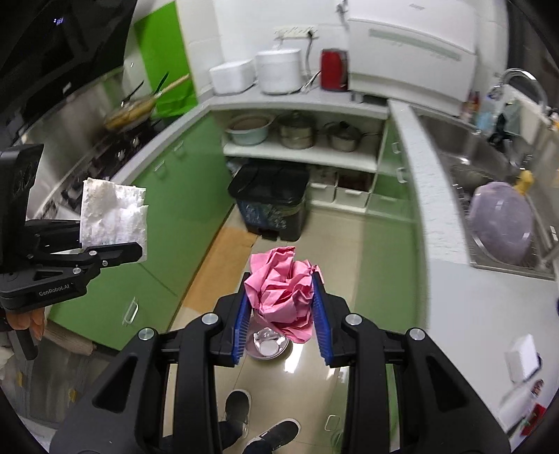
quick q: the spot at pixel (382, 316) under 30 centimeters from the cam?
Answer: No
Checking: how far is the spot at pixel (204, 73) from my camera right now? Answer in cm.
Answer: Looks like 94.1 centimeters.
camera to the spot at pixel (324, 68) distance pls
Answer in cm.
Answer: The spot at pixel (324, 68) sits about 84.9 centimeters away.
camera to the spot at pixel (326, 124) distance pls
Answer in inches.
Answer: 47.1 inches or so.
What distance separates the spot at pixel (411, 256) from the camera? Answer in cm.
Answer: 36.5 centimeters or so.
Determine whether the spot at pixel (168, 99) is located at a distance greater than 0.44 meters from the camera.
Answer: Yes
